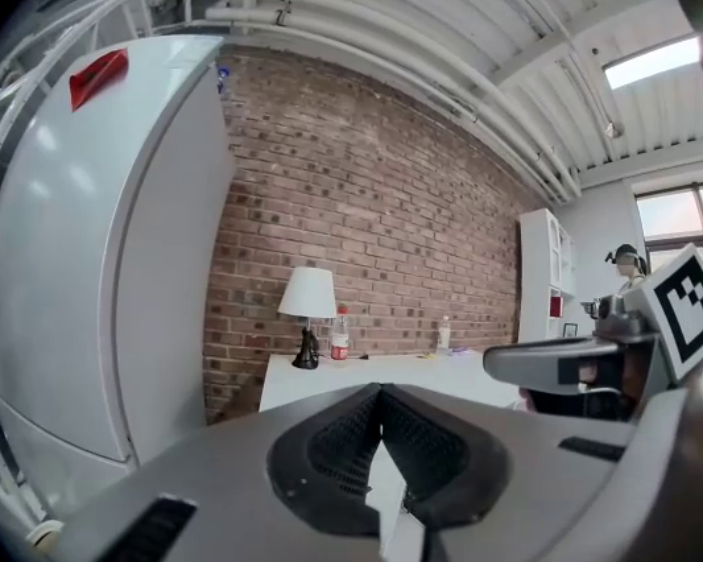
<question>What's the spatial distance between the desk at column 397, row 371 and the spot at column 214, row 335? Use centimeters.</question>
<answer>Roughly 76.2 centimeters in a straight line.</answer>
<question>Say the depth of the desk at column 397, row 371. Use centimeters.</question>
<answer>73.3 centimeters from the camera.</answer>
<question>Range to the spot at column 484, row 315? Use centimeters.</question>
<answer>The camera is 124.5 centimeters from the spot at column 484, row 315.</answer>
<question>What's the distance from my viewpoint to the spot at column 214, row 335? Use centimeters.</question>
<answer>It's roughly 73.4 centimeters from the lens.</answer>
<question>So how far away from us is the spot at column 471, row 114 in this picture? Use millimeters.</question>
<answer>It's about 1140 millimeters away.</answer>
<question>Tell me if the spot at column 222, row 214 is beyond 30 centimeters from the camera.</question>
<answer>Yes.</answer>
